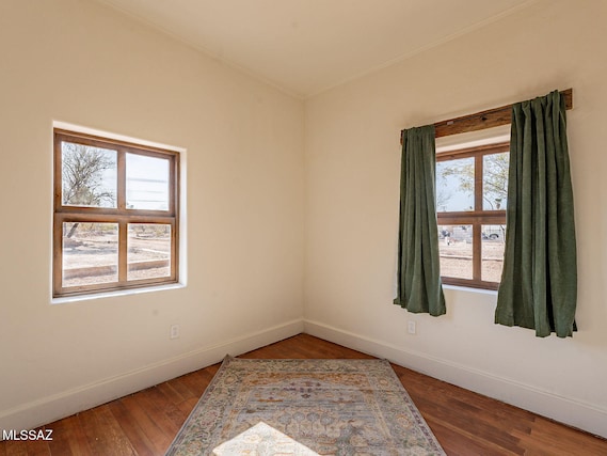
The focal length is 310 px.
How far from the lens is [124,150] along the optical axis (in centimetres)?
248

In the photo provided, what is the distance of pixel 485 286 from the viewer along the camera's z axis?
2.58m

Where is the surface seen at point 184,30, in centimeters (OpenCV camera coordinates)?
(-101, -167, 258)

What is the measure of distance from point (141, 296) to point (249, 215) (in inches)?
50.1

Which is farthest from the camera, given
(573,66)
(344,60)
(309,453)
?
(344,60)

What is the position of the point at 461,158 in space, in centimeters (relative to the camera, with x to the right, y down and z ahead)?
(140, -61, 272)

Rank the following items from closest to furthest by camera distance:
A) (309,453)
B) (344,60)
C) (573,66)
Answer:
1. (309,453)
2. (573,66)
3. (344,60)

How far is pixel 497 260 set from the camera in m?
2.53

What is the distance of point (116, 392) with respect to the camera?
2297mm

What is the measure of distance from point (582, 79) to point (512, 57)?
1.61 feet

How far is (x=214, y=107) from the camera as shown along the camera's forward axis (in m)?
2.93

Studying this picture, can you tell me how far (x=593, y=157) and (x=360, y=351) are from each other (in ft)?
8.21

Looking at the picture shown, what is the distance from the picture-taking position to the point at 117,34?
7.61 ft

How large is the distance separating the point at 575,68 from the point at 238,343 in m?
3.51

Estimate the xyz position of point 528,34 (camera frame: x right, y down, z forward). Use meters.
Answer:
(1.64, -1.41, 2.24)

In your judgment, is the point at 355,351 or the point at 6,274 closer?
the point at 6,274

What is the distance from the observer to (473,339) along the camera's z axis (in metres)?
2.52

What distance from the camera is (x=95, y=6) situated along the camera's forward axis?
2.21 meters

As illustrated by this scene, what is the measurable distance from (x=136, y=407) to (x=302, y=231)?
2393 millimetres

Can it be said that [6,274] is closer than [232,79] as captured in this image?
Yes

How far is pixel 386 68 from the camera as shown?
306 centimetres

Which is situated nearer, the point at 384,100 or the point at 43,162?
the point at 43,162

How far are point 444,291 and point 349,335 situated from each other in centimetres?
117
